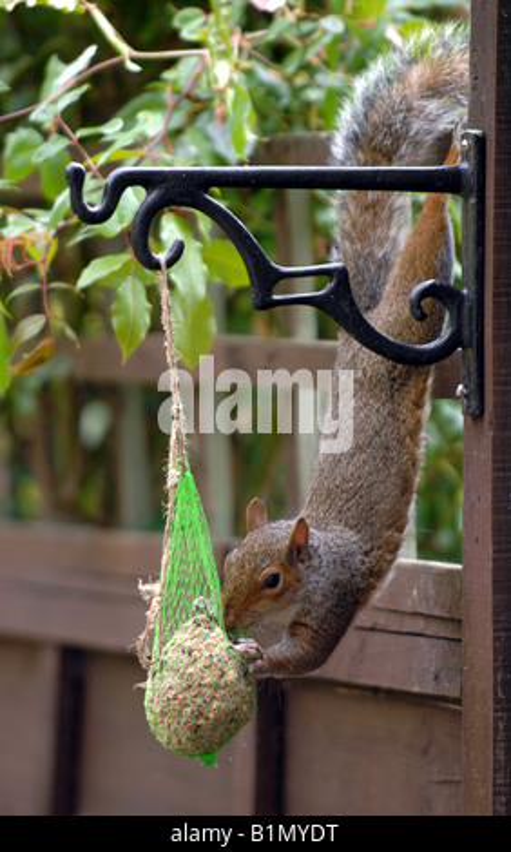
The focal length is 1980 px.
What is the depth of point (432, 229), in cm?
126.8
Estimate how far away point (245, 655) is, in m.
1.153
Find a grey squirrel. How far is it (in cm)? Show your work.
Position in the image: (386, 396)
Opposite edges: (294, 673), (441, 31)
Apparent size = sqrt((441 - 294)^2 + (673 - 31)^2) = 659 px
Physical size ≈ 43.0 cm
Distance from the camera = focal length * physical size / apparent size = 1980 * 43.0 / 659 = 129.2 cm
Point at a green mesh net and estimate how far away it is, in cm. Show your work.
Position in the image: (189, 620)
Opposite edges: (163, 287), (203, 762)
Apparent size = sqrt((203 - 163)^2 + (762 - 287)^2) = 477 px
Physical size ≈ 26.8 cm
Distance from the camera = focal length * physical size / apparent size = 1980 * 26.8 / 477 = 111.2 cm
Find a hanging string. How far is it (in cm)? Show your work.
Position in the image: (173, 464)
Opposite edges: (147, 664), (162, 254)
Apparent size = sqrt((162 - 147)^2 + (664 - 254)^2) = 410 px
Physical size ≈ 22.9 cm
Distance from the camera = focal length * physical size / apparent size = 1980 * 22.9 / 410 = 110.6 cm
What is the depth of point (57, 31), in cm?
188.2
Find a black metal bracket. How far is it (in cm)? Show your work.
Position in the image: (337, 272)
Opposite edges: (69, 174), (479, 287)
Apparent size = sqrt((479 - 69)^2 + (287 - 174)^2) = 425 px
Physical size ≈ 22.8 cm
Distance from the camera = focal length * physical size / apparent size = 1980 * 22.8 / 425 = 106.2 cm
